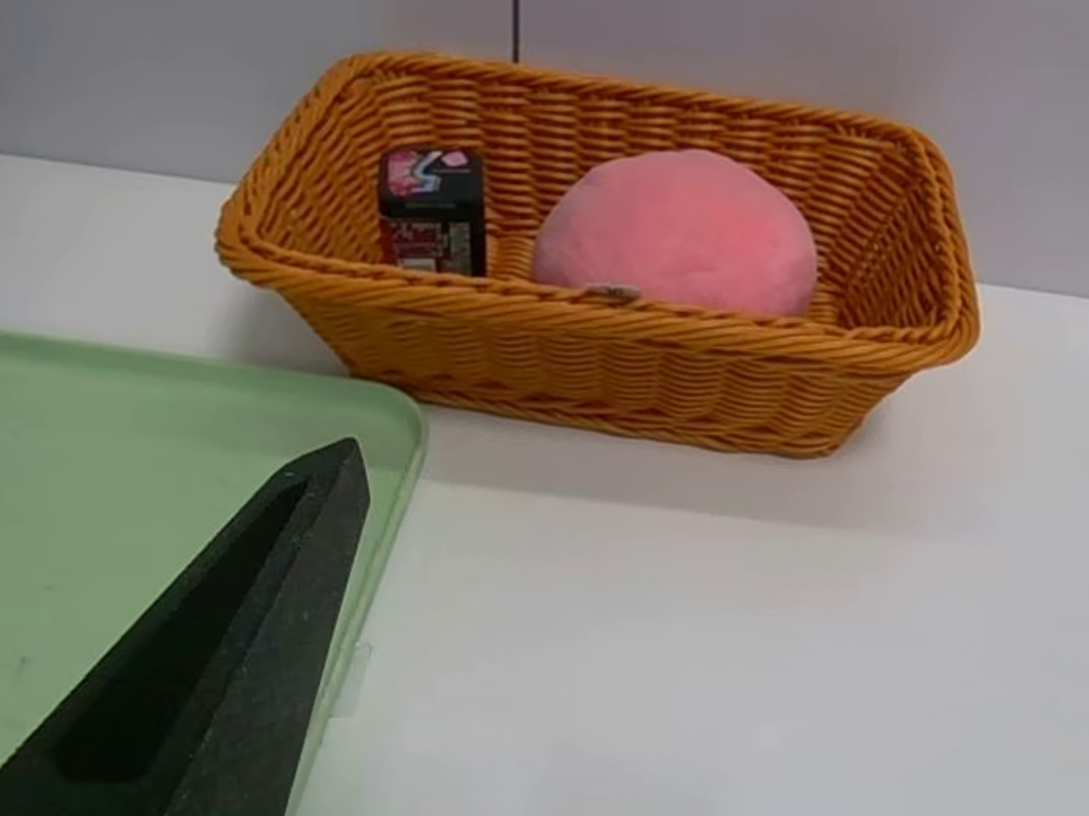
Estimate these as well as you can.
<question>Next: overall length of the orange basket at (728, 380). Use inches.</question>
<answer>11.4 inches.</answer>
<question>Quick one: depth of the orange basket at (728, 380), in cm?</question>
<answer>40.3 centimeters.</answer>
